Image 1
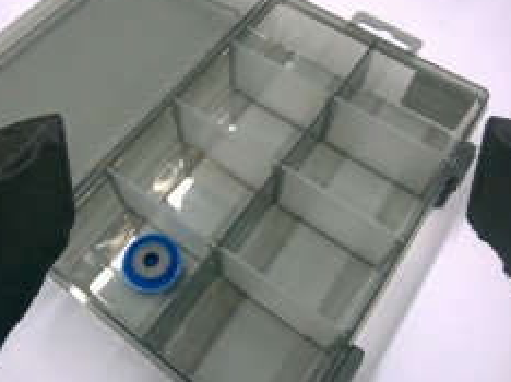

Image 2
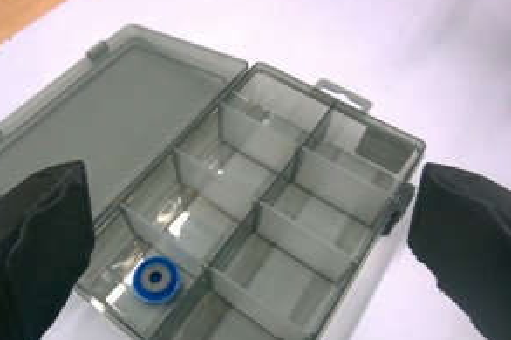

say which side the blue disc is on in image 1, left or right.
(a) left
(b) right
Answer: (a) left
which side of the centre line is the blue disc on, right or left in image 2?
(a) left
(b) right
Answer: (a) left
